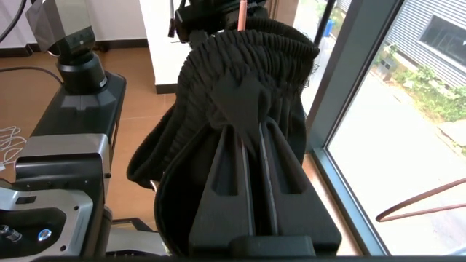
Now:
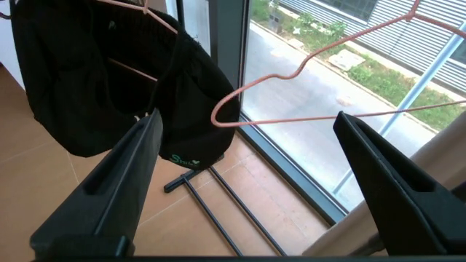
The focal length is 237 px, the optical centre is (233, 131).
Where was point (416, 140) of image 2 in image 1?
out of view
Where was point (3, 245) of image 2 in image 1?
hidden
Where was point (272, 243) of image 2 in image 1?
out of view
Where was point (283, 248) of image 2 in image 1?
out of view
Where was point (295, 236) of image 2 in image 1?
out of view
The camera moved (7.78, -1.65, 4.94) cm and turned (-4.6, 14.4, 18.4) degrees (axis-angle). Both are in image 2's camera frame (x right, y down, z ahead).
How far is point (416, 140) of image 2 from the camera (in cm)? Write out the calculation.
Match in image 1: out of view, so can't triangulate
Depth ≈ 73.2 cm
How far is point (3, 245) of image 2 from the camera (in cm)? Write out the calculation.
Match in image 1: hidden, so can't triangulate
Depth ≈ 106.2 cm
